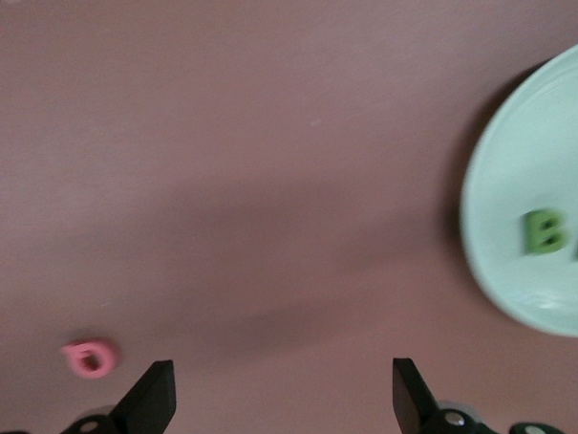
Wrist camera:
Q1. Which answer, right or left, is the true side of the gripper where the green letter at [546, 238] sits in the camera view? Format: JSON
A1. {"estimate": "right"}

Q2. Would packing the green letter away shrink the tally of items left of the gripper in the camera's view? Format: JSON
A2. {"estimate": "no"}

